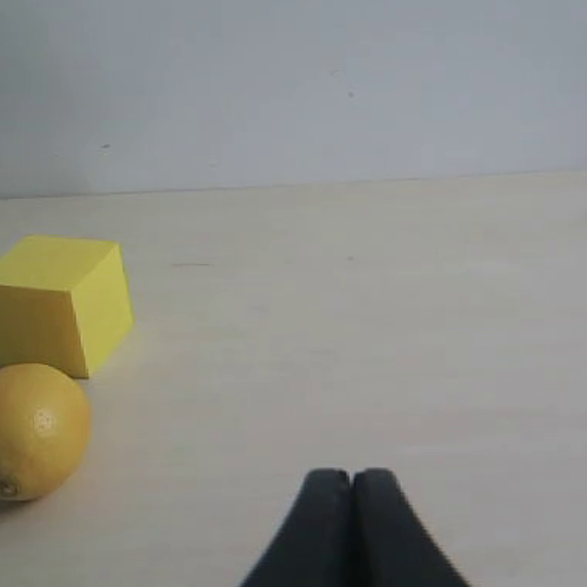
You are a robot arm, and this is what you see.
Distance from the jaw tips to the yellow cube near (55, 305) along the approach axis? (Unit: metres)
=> 0.296 metres.
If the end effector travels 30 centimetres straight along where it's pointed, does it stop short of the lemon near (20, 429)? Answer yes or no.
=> No.
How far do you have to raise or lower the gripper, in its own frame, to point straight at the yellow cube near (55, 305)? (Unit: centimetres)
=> Down by 6.9 centimetres.
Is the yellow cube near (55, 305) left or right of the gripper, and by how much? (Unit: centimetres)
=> Left by 15.6 centimetres.
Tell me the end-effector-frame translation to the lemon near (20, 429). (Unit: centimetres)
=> Left by 13.9 centimetres; down by 9.0 centimetres; forward by 19.5 centimetres.
